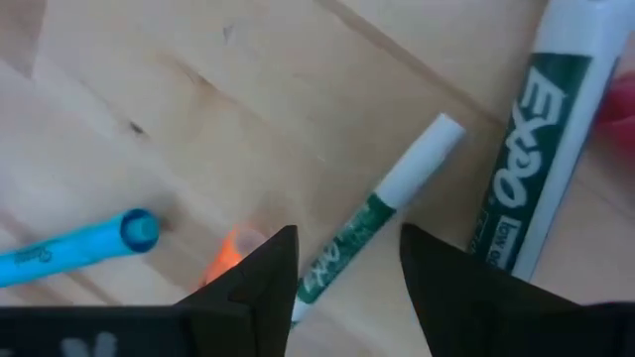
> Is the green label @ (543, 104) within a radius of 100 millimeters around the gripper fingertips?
Yes
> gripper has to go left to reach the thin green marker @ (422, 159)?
No
